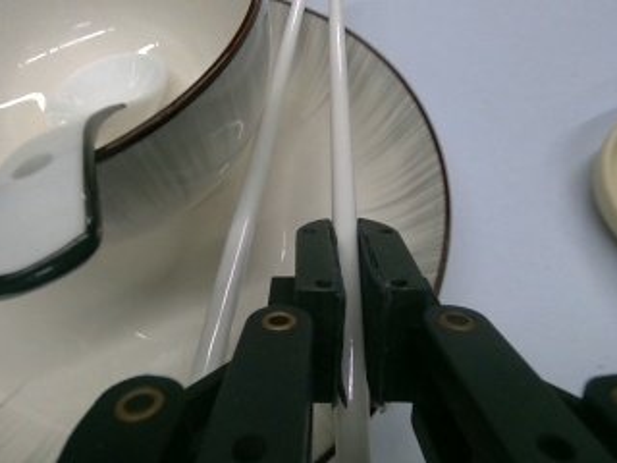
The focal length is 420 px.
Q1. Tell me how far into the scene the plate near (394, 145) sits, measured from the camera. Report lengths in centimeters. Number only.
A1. 13.6

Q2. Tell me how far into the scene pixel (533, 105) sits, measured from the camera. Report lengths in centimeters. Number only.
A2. 16.7

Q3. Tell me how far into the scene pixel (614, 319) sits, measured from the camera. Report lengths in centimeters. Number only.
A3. 12.9

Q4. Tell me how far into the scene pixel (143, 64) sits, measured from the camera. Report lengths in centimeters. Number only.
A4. 14.3

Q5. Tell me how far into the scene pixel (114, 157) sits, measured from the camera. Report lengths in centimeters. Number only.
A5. 7.6

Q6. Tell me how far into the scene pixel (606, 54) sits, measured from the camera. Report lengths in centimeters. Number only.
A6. 17.7

